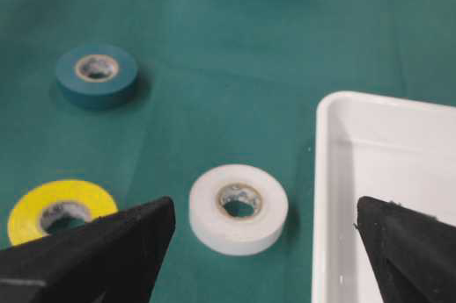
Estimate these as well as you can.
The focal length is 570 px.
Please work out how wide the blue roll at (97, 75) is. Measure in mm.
68 millimeters.

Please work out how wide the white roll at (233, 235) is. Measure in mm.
74 millimeters.

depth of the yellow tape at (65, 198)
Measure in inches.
16.5 inches.

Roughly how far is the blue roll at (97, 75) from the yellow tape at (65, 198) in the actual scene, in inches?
6.0 inches.

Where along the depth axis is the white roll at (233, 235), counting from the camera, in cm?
41.9 centimeters.

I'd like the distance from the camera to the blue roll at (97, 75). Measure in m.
0.523 meters.

